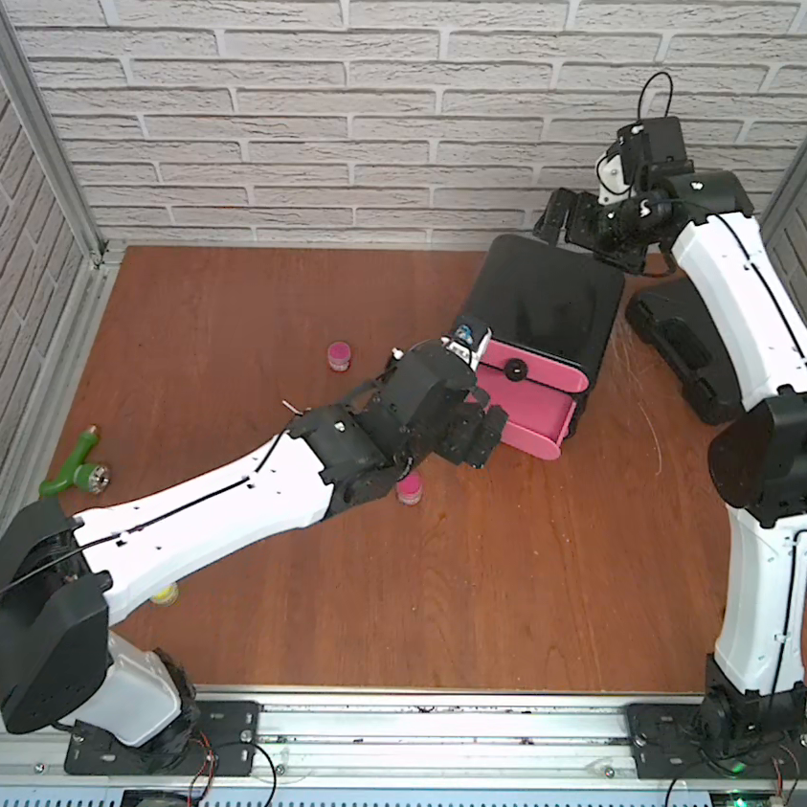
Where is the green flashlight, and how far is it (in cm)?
(78, 473), 92.4 cm
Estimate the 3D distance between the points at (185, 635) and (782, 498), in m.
0.667
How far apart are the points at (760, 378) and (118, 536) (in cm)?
50.0
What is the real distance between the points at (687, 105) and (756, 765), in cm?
85.2
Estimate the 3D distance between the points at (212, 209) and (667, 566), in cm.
90.0
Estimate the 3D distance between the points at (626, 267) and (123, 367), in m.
0.762
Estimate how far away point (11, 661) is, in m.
0.440
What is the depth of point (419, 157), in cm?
112.6
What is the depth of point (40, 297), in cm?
109.8
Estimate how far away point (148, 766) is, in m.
0.664
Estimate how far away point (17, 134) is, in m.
1.027
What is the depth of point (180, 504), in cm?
47.8
